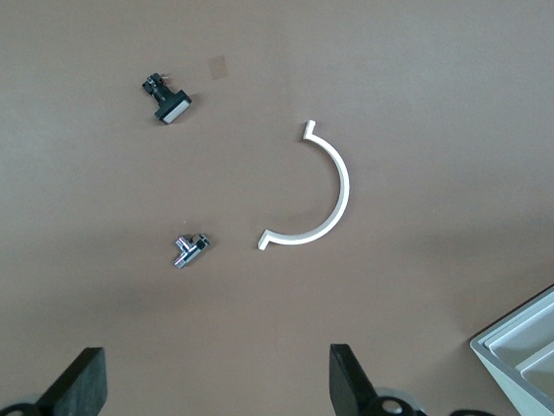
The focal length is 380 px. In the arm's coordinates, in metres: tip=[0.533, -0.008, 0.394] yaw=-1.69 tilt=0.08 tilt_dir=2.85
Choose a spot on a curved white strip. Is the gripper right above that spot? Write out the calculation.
Curved white strip: pixel (270, 236)
Where the gripper would land: (240, 206)
Gap right in the image ≈ 0.043 m
Gap up in the image ≈ -0.040 m
Image right, in the arm's axes = (cos(yaw), sin(yaw)) = (cos(-1.69), sin(-1.69)) = (-0.119, -0.993)
Image up, in the arm's axes = (-sin(yaw), cos(yaw)) = (0.993, -0.119)
Move = gap right * image right + gap up * image up = 0.043 * (-0.119, -0.993) + (-0.040) * (0.993, -0.119) = (-0.045, -0.038) m
New position = tip + move = (0.533, -0.008) + (-0.045, -0.038) = (0.488, -0.046) m
Length of the move = sqrt((-0.045)^2 + (-0.038)^2) = 0.059 m
Lined up (within 0.02 m)? 0.059 >= 0.02, so no
